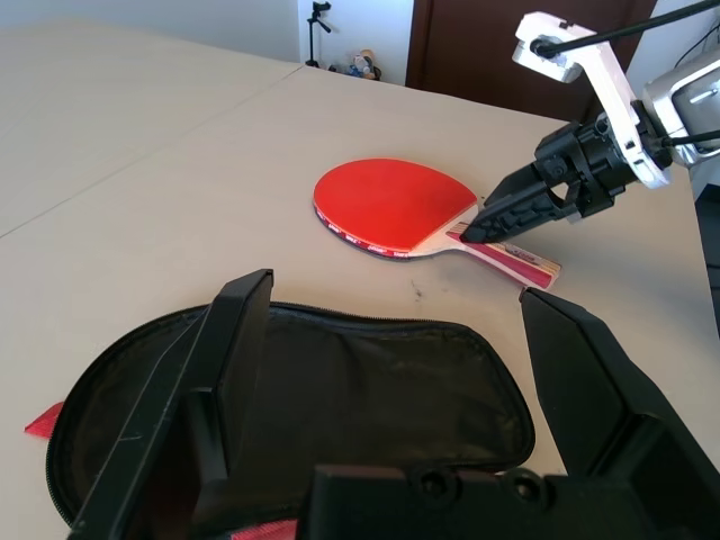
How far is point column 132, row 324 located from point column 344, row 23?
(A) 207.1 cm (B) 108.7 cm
(A)
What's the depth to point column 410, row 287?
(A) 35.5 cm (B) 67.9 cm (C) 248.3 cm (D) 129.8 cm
(A)
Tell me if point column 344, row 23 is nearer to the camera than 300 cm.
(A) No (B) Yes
(B)
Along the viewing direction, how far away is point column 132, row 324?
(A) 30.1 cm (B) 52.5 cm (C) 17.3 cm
(A)
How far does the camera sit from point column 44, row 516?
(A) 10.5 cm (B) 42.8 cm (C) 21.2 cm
(C)
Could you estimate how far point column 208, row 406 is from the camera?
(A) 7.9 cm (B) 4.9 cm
(A)
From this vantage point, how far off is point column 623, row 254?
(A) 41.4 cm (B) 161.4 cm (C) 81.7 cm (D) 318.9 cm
(A)
